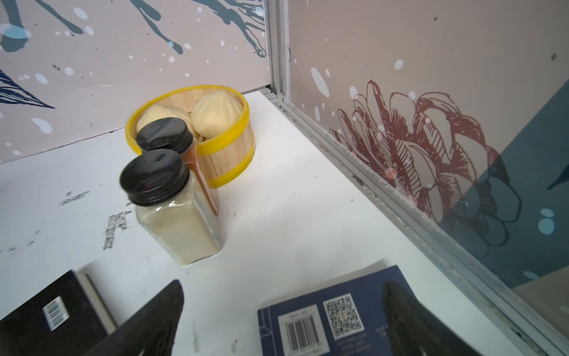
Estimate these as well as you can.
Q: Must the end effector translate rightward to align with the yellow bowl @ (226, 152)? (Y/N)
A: N
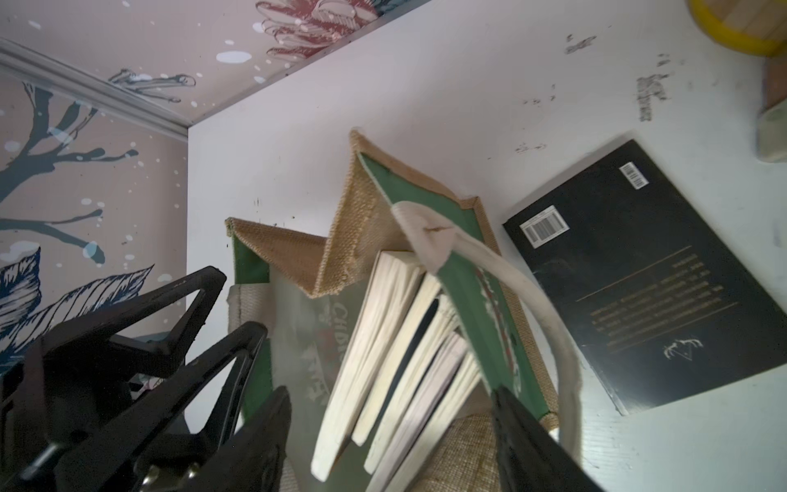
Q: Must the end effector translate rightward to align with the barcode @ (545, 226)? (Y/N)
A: Y
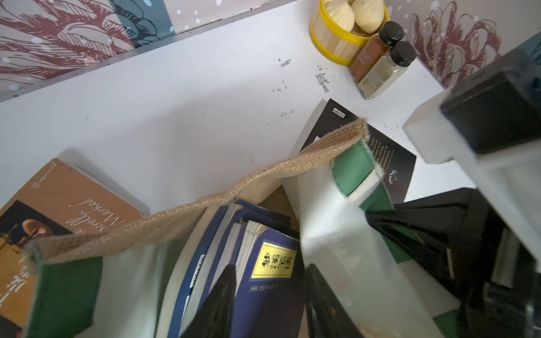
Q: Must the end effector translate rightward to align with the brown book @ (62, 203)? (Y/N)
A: N
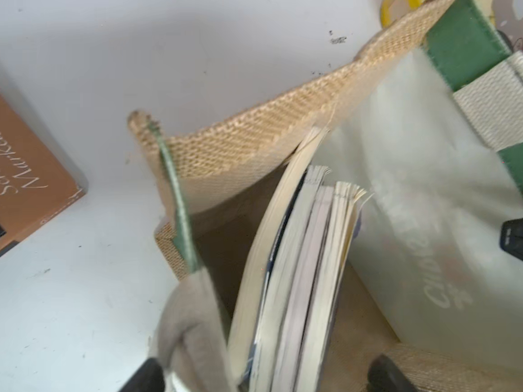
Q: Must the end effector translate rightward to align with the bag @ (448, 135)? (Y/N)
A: Y
